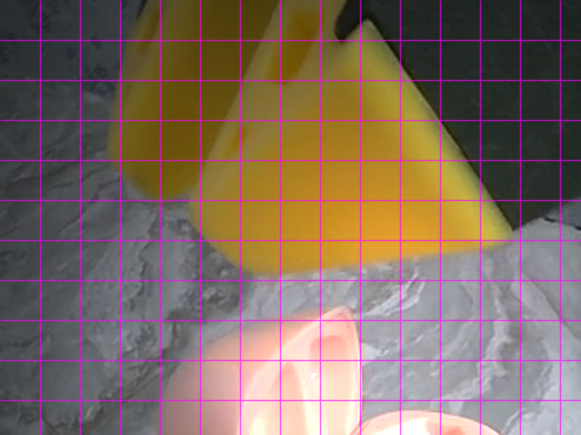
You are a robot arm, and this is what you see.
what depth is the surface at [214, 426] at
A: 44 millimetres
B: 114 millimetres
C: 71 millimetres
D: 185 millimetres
C: 71 millimetres
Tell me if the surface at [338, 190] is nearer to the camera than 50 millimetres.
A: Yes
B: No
B: No
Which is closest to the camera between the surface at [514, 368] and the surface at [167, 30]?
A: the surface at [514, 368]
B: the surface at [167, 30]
B: the surface at [167, 30]
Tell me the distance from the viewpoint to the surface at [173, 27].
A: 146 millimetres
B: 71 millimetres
A: 146 millimetres
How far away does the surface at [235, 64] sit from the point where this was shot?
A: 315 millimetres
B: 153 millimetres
B: 153 millimetres
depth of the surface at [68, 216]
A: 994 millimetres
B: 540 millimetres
B: 540 millimetres
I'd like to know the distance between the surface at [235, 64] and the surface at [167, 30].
15 millimetres
